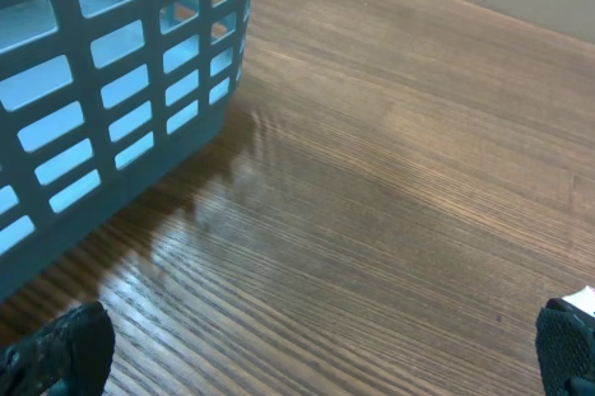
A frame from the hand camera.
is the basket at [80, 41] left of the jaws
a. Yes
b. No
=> a.
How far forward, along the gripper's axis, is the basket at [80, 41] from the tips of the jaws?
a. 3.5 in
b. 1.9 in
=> a.
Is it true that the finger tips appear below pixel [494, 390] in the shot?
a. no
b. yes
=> a.
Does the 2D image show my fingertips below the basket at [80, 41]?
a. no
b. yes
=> b.
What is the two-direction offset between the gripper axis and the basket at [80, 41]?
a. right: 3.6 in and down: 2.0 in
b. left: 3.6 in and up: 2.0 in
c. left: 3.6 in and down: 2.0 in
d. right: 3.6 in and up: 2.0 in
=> b.
